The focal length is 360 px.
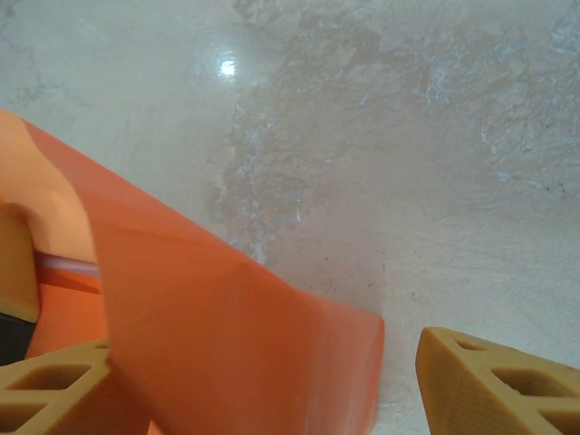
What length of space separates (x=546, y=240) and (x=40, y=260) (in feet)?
0.84

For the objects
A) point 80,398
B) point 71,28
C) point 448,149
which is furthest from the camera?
point 71,28

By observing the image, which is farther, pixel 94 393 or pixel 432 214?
pixel 432 214

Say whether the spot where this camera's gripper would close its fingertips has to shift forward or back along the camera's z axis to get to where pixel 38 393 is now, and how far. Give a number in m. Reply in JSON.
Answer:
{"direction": "back", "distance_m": 0.032}

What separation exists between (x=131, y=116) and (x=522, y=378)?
0.37m

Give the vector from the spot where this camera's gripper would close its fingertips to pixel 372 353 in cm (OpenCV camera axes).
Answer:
(4.9, 4.8, 11.8)

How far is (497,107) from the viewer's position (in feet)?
0.76

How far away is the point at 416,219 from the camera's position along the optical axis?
23.5 centimetres

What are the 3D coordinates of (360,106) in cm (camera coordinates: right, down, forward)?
(5.4, -8.1, 26.6)

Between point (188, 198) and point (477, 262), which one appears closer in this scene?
point (477, 262)

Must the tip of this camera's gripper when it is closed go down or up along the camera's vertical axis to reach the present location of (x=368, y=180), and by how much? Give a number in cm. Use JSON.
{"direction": "up", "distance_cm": 5.8}

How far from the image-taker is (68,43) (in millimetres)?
422

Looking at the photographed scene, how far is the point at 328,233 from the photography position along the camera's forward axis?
10.04 inches

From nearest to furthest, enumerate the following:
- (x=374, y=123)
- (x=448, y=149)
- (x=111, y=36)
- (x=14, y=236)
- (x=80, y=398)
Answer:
1. (x=80, y=398)
2. (x=14, y=236)
3. (x=448, y=149)
4. (x=374, y=123)
5. (x=111, y=36)

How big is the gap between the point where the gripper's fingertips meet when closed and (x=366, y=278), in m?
0.15

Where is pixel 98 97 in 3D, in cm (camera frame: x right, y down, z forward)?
(-20.4, -12.7, 38.1)

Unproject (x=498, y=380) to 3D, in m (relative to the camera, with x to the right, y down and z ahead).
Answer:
(0.039, 0.031, 0.066)

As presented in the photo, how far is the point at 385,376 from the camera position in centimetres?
22.2

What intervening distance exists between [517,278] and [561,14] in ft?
0.56

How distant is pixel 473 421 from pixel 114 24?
0.47m

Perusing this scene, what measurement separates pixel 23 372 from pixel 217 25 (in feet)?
1.12

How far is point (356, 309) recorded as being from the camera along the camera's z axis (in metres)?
0.22

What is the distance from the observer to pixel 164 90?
0.35 m

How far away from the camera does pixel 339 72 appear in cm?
27.8

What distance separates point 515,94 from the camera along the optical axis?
0.23 m

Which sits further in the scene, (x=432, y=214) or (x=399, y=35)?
(x=399, y=35)

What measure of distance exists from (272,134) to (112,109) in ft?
0.63
